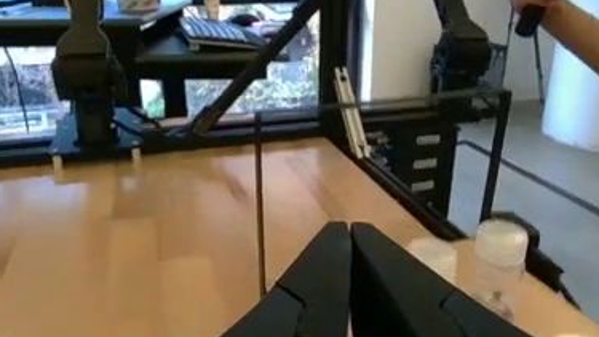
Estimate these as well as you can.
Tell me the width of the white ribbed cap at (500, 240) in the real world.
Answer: 3.3 centimeters
